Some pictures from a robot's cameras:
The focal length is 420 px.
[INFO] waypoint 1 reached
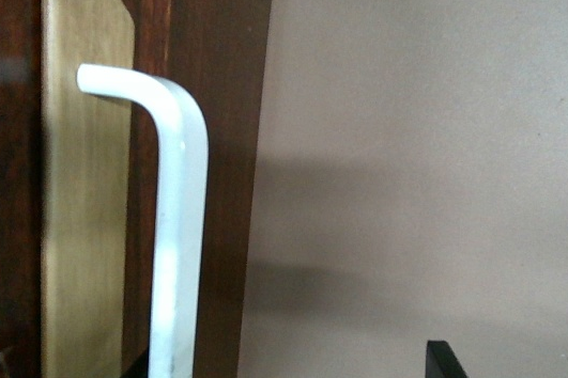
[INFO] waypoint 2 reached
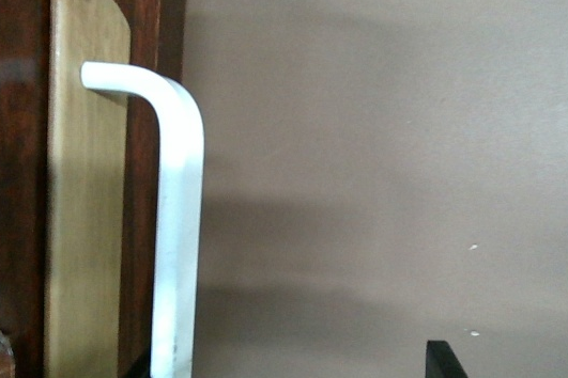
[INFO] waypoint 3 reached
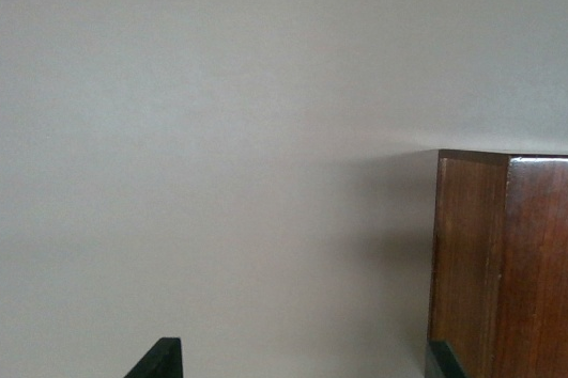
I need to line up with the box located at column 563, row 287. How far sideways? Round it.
23cm to the right
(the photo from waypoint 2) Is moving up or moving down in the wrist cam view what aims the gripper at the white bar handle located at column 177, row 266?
Up
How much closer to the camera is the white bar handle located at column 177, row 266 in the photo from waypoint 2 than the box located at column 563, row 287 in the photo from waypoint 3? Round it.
27cm
